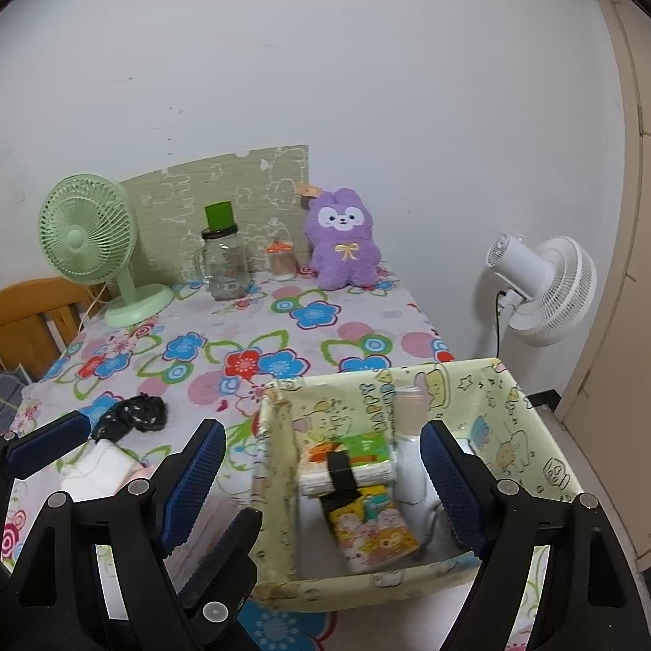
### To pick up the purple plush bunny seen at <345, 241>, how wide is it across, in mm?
128 mm

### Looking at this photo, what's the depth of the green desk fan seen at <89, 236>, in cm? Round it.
39 cm

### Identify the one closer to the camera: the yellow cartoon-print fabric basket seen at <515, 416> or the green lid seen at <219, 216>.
the yellow cartoon-print fabric basket

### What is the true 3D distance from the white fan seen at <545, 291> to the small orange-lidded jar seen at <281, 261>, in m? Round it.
0.59 m

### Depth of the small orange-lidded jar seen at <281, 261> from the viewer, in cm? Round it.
61 cm

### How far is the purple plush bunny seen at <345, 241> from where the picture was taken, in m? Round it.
0.56 m

